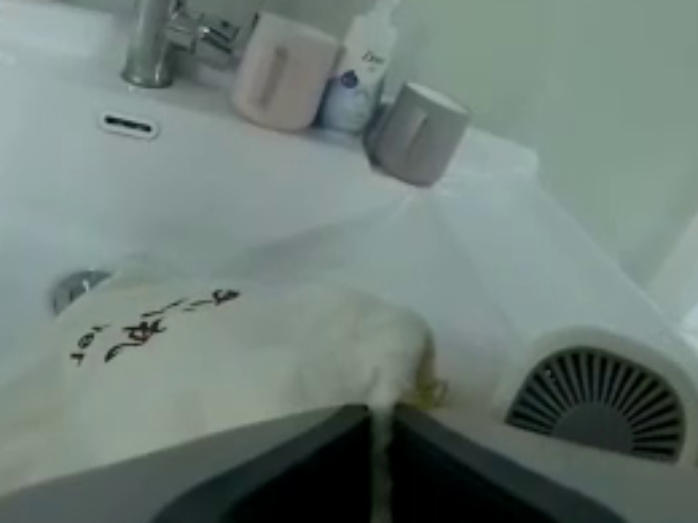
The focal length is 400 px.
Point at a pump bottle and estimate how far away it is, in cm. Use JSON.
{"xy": [363, 49], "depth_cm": 38.1}
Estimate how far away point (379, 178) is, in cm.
42.0
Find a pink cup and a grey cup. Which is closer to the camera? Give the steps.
Pink cup: at (285, 71), depth ≈ 34.1 cm
Grey cup: at (417, 135), depth ≈ 40.3 cm
Depths: 34.1 < 40.3
Answer: pink cup
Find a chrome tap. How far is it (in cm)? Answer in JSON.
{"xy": [157, 25], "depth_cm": 32.2}
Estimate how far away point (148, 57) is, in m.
0.337
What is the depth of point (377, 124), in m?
0.436
